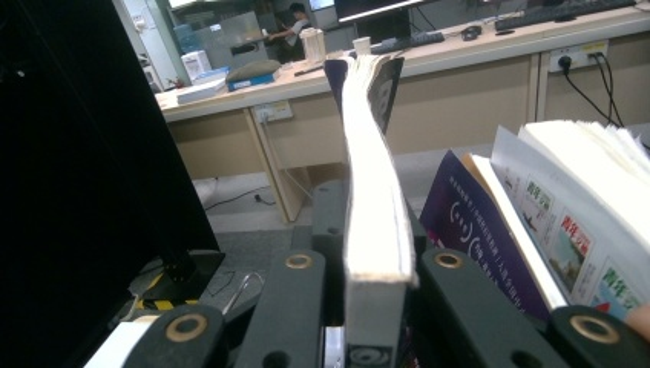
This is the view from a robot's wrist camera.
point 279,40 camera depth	414.1cm
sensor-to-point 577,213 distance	13.8cm
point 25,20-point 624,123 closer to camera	Point 25,20
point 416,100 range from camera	134.4cm
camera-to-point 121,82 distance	114.6cm
